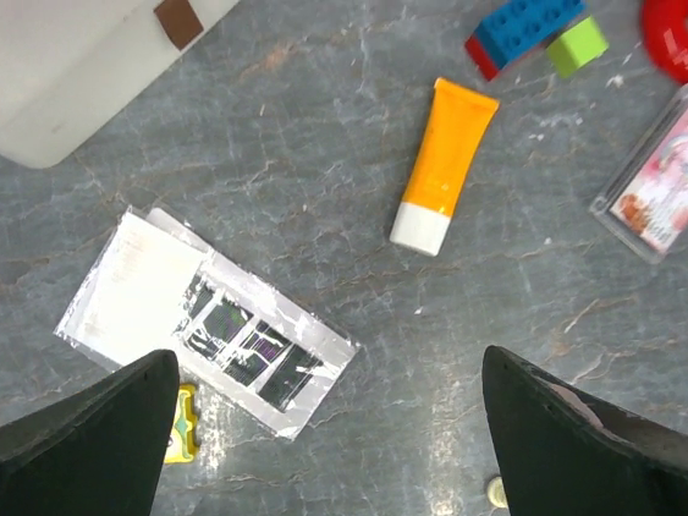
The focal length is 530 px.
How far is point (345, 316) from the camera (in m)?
0.367
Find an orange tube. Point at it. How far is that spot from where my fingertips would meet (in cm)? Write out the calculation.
Where the fingertips would meet: at (327, 361), depth ~ 14.9 cm
Orange tube: at (464, 109), depth ~ 36.0 cm
Forward = object depth - fingertip depth = 36.0 - 14.9 = 21.1 cm
Right of the fingertips ~ 9.1 cm
Down from the fingertips ~ -14.5 cm
Straight-line distance = sqrt(forward**2 + right**2 + down**2) = sqrt(21.1**2 + 9.1**2 + (-14.5)**2) = 27.2 cm
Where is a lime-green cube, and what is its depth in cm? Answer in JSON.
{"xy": [579, 45], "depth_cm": 35.1}
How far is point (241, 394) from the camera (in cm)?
36.0
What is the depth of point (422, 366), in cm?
37.1
